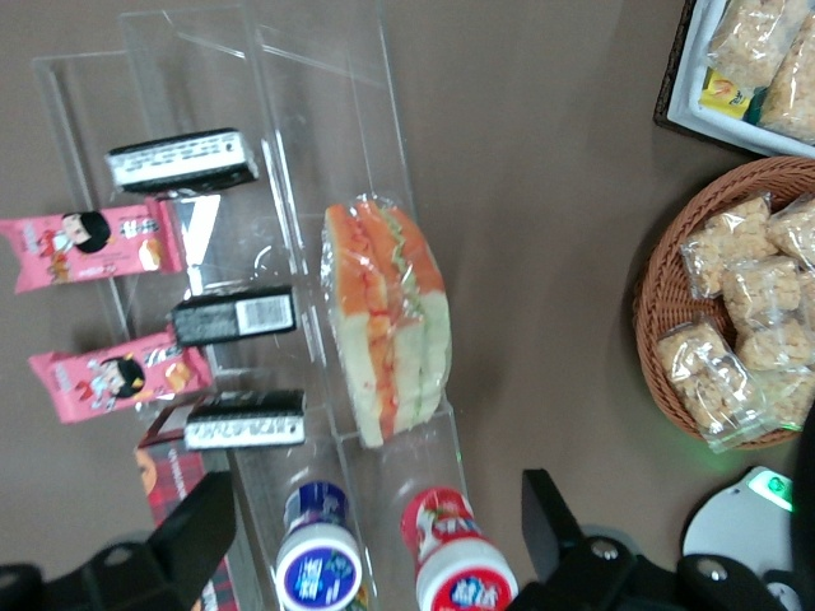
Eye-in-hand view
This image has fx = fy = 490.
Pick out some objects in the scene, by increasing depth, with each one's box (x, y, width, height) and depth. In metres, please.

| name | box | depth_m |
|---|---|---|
| wrapped sandwich | [322, 200, 129, 247] | 0.223 |
| white bottle red cap | [416, 538, 102, 73] | 0.262 |
| black wrapped snack | [171, 285, 126, 61] | 0.300 |
| black wrapped snack | [185, 390, 121, 59] | 0.316 |
| red plaid box | [135, 406, 104, 205] | 0.342 |
| pink snack packet | [0, 197, 183, 96] | 0.348 |
| pink snack packet | [29, 331, 184, 93] | 0.372 |
| wrapped sandwich | [708, 0, 102, 93] | 0.420 |
| clear plastic tray | [34, 0, 431, 611] | 0.423 |
| yellow snack packet | [699, 69, 54, 51] | 0.445 |
| brown wicker basket | [634, 157, 181, 292] | 0.498 |

